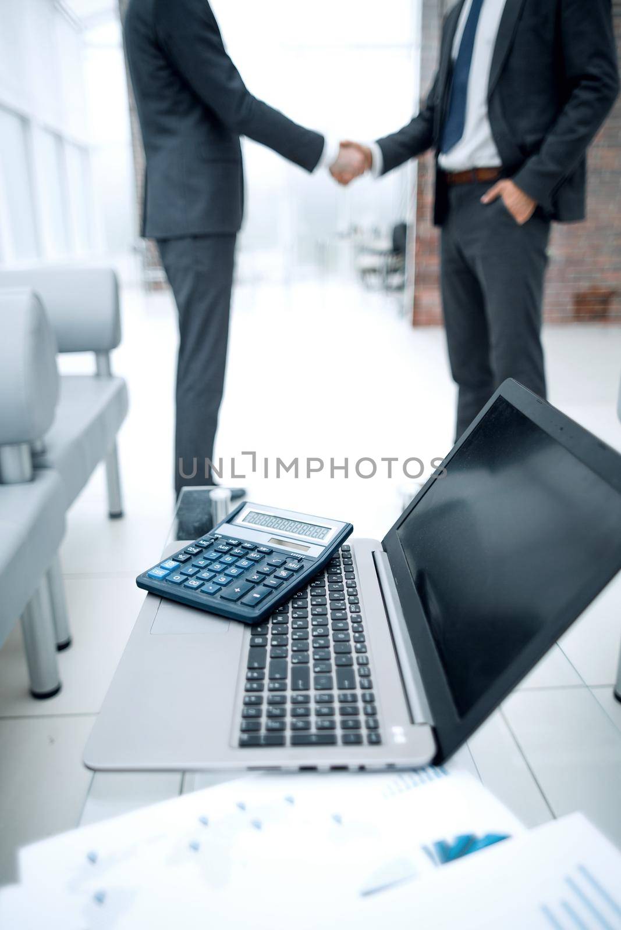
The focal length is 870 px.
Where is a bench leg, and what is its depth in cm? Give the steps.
Pixel: (40, 644)
Edges: (43, 579), (43, 697)
Apparent span = 697 − 579 = 118 px
Physical span ≈ 21.4 cm
Distance = focal length × physical span / apparent span = 870 × 21.4 / 118 = 157.8 cm
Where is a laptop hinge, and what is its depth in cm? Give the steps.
Pixel: (401, 643)
Edges: (377, 550), (423, 723)
Apparent span = √((423 − 377)² + (723 − 550)²) = 179 px
Physical span ≈ 19.0 cm
Distance = focal length × physical span / apparent span = 870 × 19.0 / 179 = 92.3 cm
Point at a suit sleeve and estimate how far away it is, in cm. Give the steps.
Pixel: (411, 135)
Edges: (383, 173), (439, 82)
Apparent span = √((439 − 383)² + (173 − 82)²) = 107 px
Physical span ≈ 29.0 cm
Distance = focal length × physical span / apparent span = 870 × 29.0 / 107 = 235.8 cm
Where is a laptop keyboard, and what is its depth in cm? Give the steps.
Pixel: (313, 668)
Edges: (294, 744), (341, 547)
Apparent span = √((341 − 294)² + (744 − 547)²) = 203 px
Physical span ≈ 20.8 cm
Distance = focal length × physical span / apparent span = 870 × 20.8 / 203 = 89.1 cm
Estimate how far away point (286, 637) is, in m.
0.945
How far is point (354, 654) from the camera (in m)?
0.916
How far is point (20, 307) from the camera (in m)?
1.429
